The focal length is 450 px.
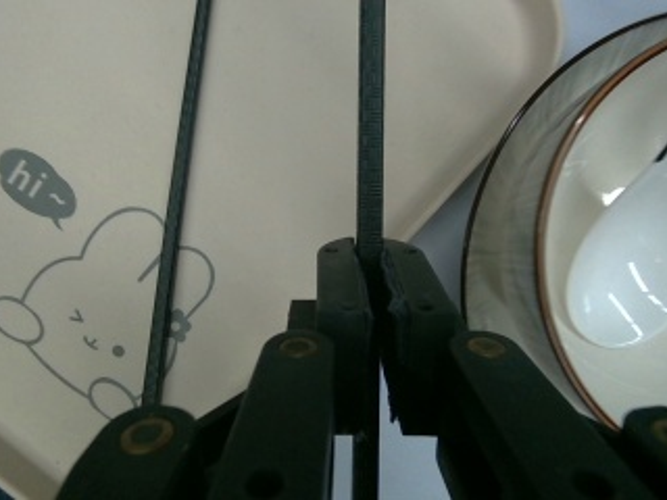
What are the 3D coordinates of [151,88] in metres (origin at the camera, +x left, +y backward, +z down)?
(0.066, -0.163, -0.059)

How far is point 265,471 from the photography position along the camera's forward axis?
0.046 metres

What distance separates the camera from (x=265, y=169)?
16.7 cm

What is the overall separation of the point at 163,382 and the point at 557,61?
0.614 ft

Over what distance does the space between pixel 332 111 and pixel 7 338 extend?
14.7cm

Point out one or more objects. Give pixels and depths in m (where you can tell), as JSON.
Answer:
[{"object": "white spoon", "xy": [659, 251], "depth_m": 0.149}, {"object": "held chopstick", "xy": [369, 126]}]

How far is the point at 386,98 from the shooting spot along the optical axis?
16.8 cm

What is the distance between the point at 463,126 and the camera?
0.558 ft

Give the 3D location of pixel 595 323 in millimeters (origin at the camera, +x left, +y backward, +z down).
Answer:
(-90, -157, 26)

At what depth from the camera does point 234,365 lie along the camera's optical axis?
0.170 meters

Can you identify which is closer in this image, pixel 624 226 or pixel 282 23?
pixel 624 226

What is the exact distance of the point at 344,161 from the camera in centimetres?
16.9

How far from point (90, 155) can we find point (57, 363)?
0.257ft

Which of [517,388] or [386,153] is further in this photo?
[386,153]

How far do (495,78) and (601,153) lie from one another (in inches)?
2.31

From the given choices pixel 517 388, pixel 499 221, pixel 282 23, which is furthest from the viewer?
pixel 282 23

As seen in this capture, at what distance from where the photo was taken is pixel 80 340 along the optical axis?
16.7cm

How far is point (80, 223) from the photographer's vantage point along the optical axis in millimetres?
164
